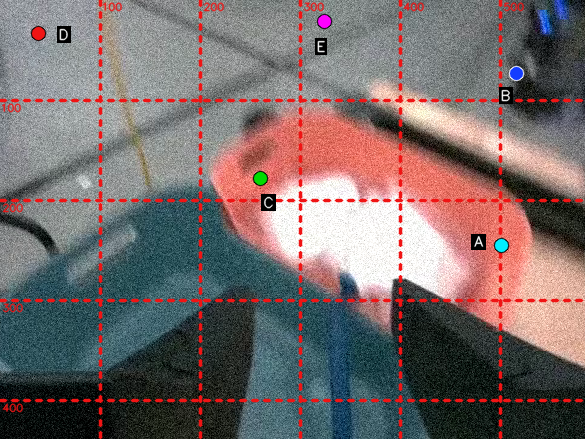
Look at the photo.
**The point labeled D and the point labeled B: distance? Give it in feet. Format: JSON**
{"answer_ft": 9.6}

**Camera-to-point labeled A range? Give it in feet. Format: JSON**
{"answer_ft": 0.9}

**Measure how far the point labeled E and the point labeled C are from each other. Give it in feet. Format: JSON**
{"answer_ft": 10.6}

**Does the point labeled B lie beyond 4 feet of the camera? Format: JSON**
{"answer": true}

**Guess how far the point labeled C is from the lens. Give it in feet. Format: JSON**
{"answer_ft": 1.0}

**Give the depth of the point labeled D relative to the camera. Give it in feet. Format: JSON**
{"answer_ft": 7.5}

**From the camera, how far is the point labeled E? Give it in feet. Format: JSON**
{"answer_ft": 10.3}

